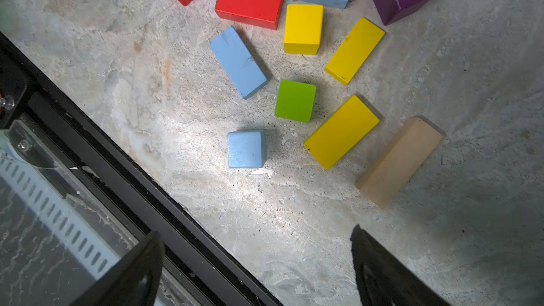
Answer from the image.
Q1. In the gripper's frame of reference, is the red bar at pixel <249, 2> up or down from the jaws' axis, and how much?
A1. up 94 millimeters

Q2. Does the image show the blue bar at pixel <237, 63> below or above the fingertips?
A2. above

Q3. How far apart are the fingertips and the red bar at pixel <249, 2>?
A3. 185 millimeters

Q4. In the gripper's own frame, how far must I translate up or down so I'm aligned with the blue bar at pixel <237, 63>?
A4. up 46 millimeters

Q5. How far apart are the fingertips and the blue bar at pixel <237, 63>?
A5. 147 millimeters

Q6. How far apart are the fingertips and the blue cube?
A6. 93 millimeters

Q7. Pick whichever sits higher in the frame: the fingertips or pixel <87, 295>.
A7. the fingertips

